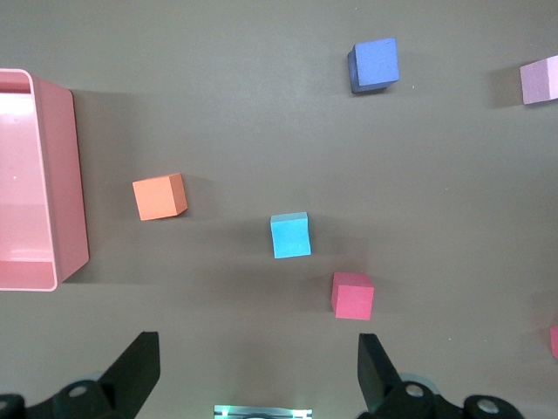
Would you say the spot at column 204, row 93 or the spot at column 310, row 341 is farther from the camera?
The spot at column 310, row 341.
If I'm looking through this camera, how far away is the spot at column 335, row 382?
About 25.8 in.
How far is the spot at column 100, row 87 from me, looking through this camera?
About 21.8 in.
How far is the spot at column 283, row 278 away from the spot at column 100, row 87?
About 17.7 in.
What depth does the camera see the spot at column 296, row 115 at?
About 22.0 in.
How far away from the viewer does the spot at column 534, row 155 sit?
About 22.2 in.
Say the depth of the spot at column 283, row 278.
About 24.2 in.
